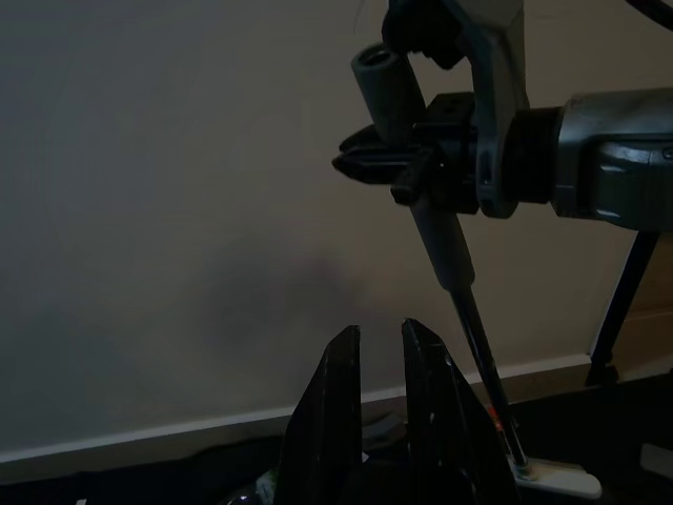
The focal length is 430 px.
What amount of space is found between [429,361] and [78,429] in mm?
962

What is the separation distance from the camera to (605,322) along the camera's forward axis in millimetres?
777

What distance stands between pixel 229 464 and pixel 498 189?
0.745 metres

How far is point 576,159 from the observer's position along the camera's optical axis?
0.557 ft

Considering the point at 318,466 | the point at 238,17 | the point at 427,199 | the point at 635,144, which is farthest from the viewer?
the point at 238,17

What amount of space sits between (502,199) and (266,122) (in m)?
0.314

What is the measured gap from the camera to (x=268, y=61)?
403 mm

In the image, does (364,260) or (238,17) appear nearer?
(238,17)

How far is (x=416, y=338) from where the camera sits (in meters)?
0.100

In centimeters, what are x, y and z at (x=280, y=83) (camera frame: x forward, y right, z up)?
(41.7, -5.9, 16.4)

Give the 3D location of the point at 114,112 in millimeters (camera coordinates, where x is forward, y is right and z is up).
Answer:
(423, -226, 139)

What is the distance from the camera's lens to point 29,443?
2.778ft

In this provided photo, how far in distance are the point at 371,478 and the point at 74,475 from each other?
96.5cm

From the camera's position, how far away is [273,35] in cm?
38.8

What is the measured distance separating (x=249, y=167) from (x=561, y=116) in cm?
35.8

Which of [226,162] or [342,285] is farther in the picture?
[342,285]

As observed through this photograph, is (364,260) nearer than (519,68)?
No

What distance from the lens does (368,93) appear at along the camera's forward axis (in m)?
0.201

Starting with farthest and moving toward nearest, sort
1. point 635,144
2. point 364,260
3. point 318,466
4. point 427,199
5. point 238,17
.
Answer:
point 364,260
point 238,17
point 427,199
point 635,144
point 318,466

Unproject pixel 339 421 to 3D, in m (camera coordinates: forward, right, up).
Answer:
(0.078, 0.000, -0.031)

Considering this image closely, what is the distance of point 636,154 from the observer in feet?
0.512

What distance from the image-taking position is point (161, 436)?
2.685 feet

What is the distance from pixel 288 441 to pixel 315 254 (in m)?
0.485
